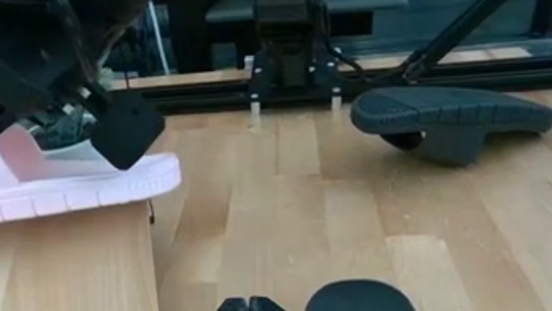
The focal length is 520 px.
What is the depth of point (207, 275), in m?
0.432
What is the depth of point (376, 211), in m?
0.479
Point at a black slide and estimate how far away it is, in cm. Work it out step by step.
Position in the image: (438, 121)
Opposite edges: (450, 163), (456, 89)
Span in the image = sqrt((456 - 450)**2 + (163 - 89)**2) = 74 px
Real span ~ 7.3 cm
Distance = focal length * real span / span in the image = 520 * 7.3 / 74 = 51.3 cm
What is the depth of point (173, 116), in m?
0.730
